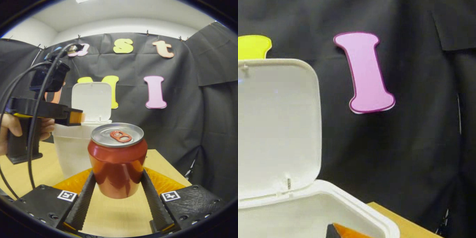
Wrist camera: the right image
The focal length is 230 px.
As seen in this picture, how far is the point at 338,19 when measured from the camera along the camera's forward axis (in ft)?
2.401

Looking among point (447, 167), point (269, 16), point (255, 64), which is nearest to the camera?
point (255, 64)

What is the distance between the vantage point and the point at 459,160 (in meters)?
0.801

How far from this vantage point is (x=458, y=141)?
80.0 centimetres

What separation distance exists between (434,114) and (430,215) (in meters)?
0.418

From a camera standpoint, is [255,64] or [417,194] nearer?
[255,64]

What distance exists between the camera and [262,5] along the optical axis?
60.0 cm

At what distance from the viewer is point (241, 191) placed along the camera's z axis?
0.764 ft

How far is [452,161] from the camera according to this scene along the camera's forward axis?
2.575 ft

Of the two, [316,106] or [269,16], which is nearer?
[316,106]

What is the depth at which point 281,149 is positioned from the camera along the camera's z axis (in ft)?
0.859

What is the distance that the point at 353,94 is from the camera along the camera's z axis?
2.279 feet

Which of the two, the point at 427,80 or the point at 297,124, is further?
the point at 427,80

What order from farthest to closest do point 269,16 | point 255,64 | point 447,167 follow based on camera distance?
point 447,167 → point 269,16 → point 255,64

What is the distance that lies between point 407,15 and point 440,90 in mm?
356

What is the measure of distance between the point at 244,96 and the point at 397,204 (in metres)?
0.669

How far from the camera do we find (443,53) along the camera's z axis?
32.56 inches

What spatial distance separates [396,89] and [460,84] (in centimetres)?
29.0

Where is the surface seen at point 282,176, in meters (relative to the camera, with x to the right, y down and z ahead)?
(-0.092, 0.083, 0.263)

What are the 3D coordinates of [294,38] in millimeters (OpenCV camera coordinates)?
(-176, -291, 642)

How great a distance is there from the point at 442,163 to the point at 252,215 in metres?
0.702

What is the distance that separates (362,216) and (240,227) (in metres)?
0.161

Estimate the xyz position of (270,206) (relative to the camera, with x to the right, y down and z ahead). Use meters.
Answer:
(-0.102, 0.125, 0.245)
